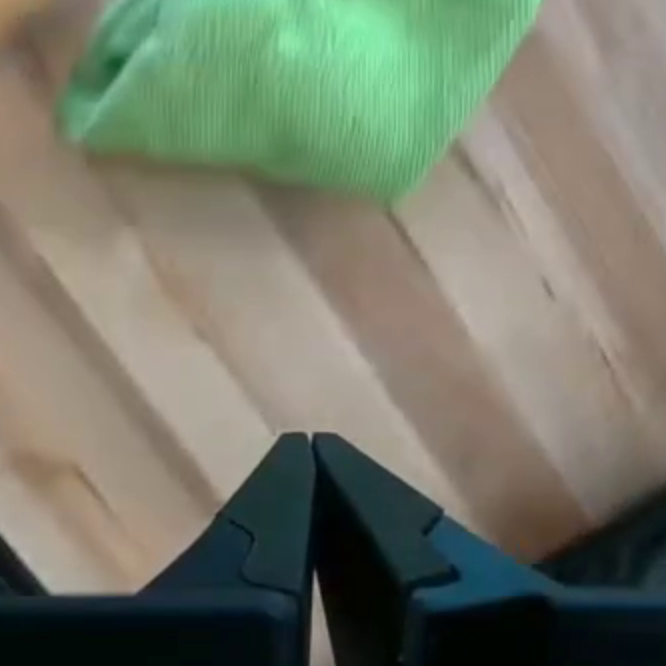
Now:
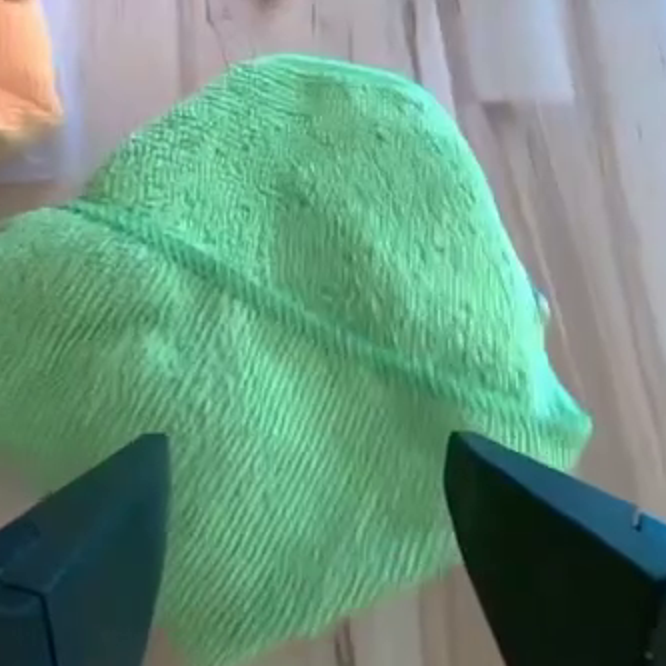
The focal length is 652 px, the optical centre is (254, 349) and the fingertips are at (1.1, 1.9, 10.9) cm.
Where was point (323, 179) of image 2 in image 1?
out of view
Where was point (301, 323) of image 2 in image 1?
out of view
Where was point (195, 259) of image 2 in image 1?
out of view
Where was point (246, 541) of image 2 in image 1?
[392, 120]
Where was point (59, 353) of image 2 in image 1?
[239, 78]
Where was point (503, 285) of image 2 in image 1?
out of view
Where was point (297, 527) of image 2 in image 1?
[415, 93]
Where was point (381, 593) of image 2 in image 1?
[477, 101]
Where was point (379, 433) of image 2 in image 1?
[433, 11]
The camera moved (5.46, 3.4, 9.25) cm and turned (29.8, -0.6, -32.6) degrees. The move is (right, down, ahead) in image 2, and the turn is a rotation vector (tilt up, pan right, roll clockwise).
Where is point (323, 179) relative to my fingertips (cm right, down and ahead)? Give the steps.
In image 1: out of view, so can't triangulate
Depth ~ 16.1 cm
Right of the camera = (x - centre x) * depth / focal length = (323 - 254) * 16.1 / 652 = 1.7 cm
Down from the camera = (y - centre y) * depth / focal length = (179 - 349) * 16.1 / 652 = -4.2 cm
From the fingertips = (right, down, depth) - fingertips = (1.7, -4.2, 16.1) - (1.1, 1.9, 10.9) = (0.6, -6.1, 5.2) cm
Would closing now pinch that exact spot? no
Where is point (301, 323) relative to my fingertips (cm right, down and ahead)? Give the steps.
In image 1: out of view, so can't triangulate
Depth ~ 14.9 cm
Right of the camera = (x - centre x) * depth / focal length = (301 - 254) * 14.9 / 652 = 1.1 cm
Down from the camera = (y - centre y) * depth / focal length = (323 - 349) * 14.9 / 652 = -0.6 cm
From the fingertips = (right, down, depth) - fingertips = (1.1, -0.6, 14.9) - (1.1, 1.9, 10.9) = (0.0, -2.5, 4.0) cm
Would closing now pinch that exact spot? no
